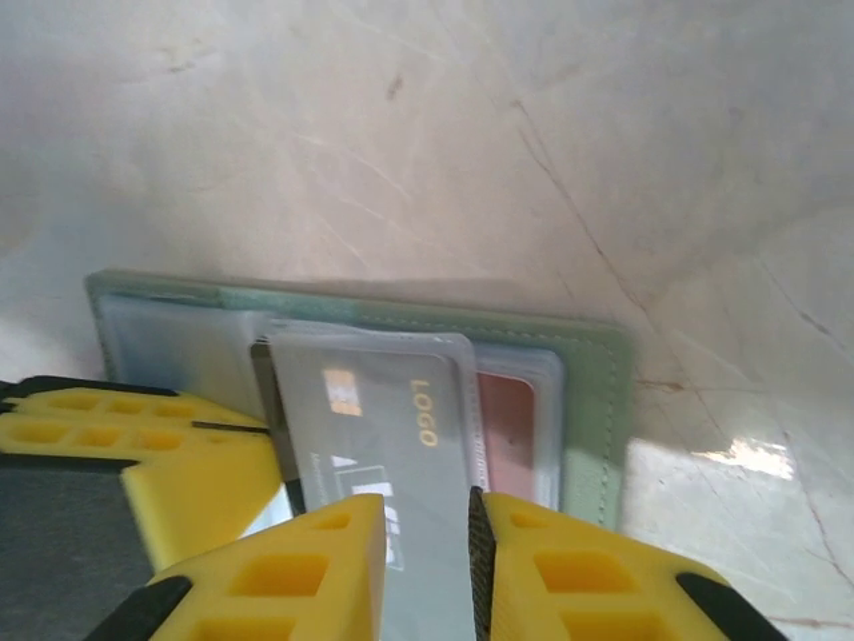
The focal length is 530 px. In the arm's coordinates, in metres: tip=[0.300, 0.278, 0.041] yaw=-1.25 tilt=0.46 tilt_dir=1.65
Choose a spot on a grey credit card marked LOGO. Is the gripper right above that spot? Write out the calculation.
Grey credit card marked LOGO: at (354, 480)
Going straight down, the gripper lands at: (473, 453)
Error right in the picture ≈ -0.029 m
Error up in the picture ≈ -0.014 m
Picture right, in the arm's axes = (cos(yaw), sin(yaw)) = (cos(-1.25), sin(-1.25)) = (0.315, -0.949)
Picture up, in the arm's axes = (-sin(yaw), cos(yaw)) = (0.949, 0.315)
Move = error right × picture right + error up × picture up = -0.029 × (0.315, -0.949) + (-0.014) × (0.949, 0.315) = (-0.022, 0.023) m
Target = tip + move = (0.300, 0.278) + (-0.022, 0.023) = (0.278, 0.301) m
Distance to move = √((-0.022)² + 0.023²) = 0.032 m
Lined up (within 0.02 m)? 0.032 ≥ 0.02, so no
